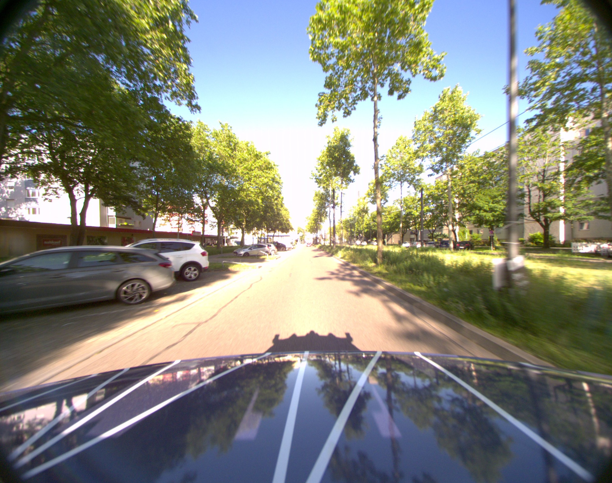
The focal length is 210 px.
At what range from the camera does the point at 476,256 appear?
16.0 meters

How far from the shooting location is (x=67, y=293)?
15.1ft

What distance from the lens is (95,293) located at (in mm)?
4893

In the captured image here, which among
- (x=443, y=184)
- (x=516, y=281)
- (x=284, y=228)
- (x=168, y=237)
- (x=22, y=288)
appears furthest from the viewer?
(x=284, y=228)

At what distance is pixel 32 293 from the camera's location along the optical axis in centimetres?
428

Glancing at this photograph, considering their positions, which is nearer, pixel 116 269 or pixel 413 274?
pixel 116 269

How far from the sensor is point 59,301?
4.53 metres

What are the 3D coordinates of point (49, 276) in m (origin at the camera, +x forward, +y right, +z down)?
(4.53, -5.43, 0.68)

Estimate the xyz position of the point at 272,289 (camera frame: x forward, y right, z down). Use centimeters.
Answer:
(779, -126, 164)

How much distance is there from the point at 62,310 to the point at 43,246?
31319 mm

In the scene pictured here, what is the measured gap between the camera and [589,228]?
31.4 m

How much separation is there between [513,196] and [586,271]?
10.4m

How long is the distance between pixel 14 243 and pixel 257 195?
2495 cm

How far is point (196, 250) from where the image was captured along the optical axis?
9.66 metres

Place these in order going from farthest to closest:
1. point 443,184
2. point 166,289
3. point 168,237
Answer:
point 168,237
point 443,184
point 166,289

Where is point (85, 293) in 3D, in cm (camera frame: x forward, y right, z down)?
(478, -494, 111)

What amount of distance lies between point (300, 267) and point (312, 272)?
295 cm

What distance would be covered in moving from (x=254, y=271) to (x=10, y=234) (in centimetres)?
2807

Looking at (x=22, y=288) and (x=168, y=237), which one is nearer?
(x=22, y=288)

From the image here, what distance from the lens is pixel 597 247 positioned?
19445 mm

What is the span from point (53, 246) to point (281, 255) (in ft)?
87.2

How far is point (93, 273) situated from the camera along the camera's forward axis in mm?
4924

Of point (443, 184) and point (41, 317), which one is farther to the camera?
point (443, 184)
